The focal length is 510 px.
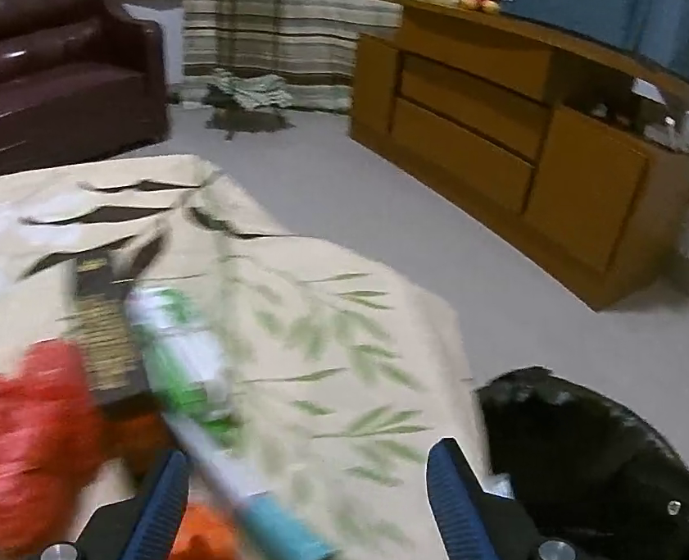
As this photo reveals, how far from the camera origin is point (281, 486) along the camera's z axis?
0.17 m

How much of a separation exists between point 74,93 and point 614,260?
1861 millimetres

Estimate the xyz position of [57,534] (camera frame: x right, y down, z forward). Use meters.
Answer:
(-0.101, 0.088, 0.140)

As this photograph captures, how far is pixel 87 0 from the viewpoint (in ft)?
6.18

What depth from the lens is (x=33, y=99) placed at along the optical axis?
150.7 centimetres

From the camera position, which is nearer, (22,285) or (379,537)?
(379,537)

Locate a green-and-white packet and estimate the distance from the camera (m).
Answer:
(184, 355), 0.191 m

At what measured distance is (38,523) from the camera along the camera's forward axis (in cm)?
12.6

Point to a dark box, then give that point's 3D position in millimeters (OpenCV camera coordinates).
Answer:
(106, 338), at (-80, 19, 156)

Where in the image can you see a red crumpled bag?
(20,437)

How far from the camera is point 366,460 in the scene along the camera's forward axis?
18.5cm

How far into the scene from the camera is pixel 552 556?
0.07 meters

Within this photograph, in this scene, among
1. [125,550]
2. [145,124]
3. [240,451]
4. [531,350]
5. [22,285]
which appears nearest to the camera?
[125,550]

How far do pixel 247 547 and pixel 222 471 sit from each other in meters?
0.03

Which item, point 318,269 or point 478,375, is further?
point 478,375

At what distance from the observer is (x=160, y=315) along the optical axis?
0.21m

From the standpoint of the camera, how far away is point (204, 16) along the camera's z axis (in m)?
2.16

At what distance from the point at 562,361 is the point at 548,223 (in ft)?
1.48

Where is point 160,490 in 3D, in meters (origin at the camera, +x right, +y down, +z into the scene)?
(-0.038, 0.044, 0.093)

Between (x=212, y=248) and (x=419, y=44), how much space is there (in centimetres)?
155.2
